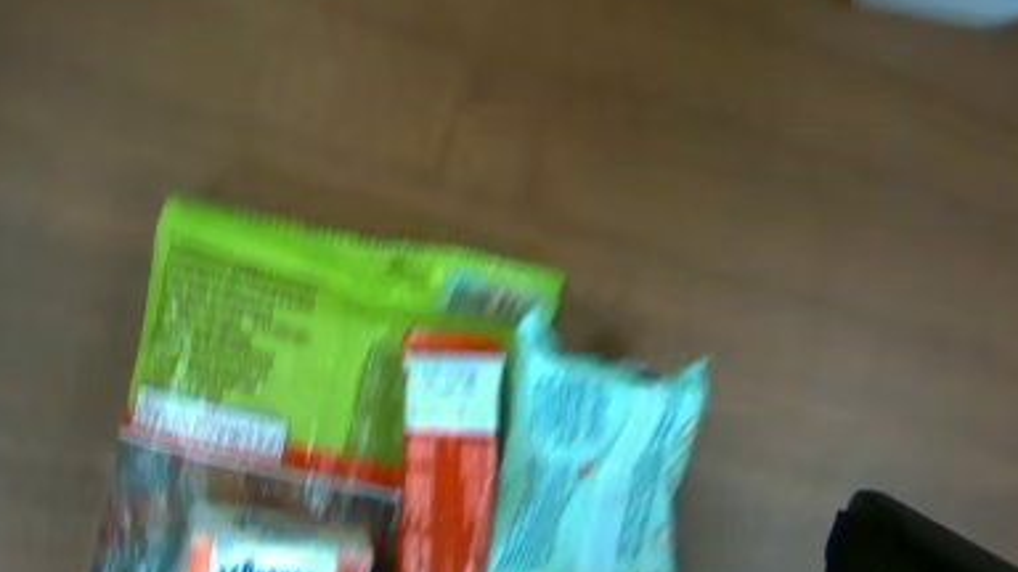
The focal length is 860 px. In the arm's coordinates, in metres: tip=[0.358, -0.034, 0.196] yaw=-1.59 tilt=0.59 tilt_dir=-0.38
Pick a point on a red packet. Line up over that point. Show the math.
Red packet: at (452, 364)
Spot straight below the gripper: (269, 393)
Gap right in the image: about 0.059 m
Gap up in the image: about 0.009 m
Image right, in the arm's axes = (cos(yaw), sin(yaw)) = (cos(-1.59), sin(-1.59)) = (-0.019, -1.000)
Image up, in the arm's axes = (-sin(yaw), cos(yaw)) = (1.000, -0.019)
Move = gap right * image right + gap up * image up = 0.059 * (-0.019, -1.000) + 0.009 * (1.000, -0.019) = (0.008, -0.059) m
Goal = tip + move = (0.358, -0.034) + (0.008, -0.059) = (0.366, -0.093) m
Length of the move = sqrt(0.008^2 + (-0.059)^2) = 0.060 m
Lined up to begin with (within 0.02 m)? 0.060 >= 0.02, so no
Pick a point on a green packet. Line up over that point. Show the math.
Green packet: at (287, 303)
Spot straight below the gripper: (269, 393)
Gap right in the image: about 0.005 m
Gap up in the image: about 0.029 m
Image right, in the arm's axes = (cos(yaw), sin(yaw)) = (cos(-1.59), sin(-1.59)) = (-0.019, -1.000)
Image up, in the arm's axes = (-sin(yaw), cos(yaw)) = (1.000, -0.019)
Move = gap right * image right + gap up * image up = 0.005 * (-0.019, -1.000) + 0.029 * (1.000, -0.019) = (0.029, -0.006) m
Goal = tip + move = (0.358, -0.034) + (0.029, -0.006) = (0.387, -0.040) m
Length of the move = sqrt(0.029^2 + (-0.006)^2) = 0.030 m
Lined up to begin with (within 0.02 m)? 0.030 >= 0.02, so no
